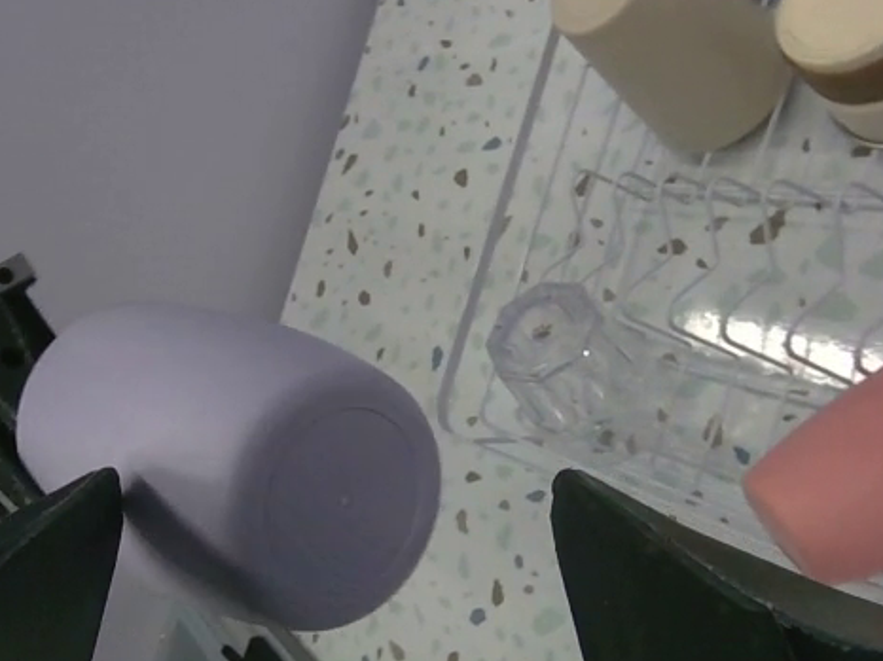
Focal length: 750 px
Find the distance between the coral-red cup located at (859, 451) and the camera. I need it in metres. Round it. It's about 0.28 meters away.
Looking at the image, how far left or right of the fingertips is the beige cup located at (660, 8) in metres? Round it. Estimate: 0.16 meters to the right.
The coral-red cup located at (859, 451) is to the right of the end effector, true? Yes.
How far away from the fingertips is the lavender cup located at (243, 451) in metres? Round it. Estimated at 0.03 meters.
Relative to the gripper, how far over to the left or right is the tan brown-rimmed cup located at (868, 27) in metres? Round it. 0.22 meters to the right or so.
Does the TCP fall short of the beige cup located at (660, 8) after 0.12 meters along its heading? Yes.
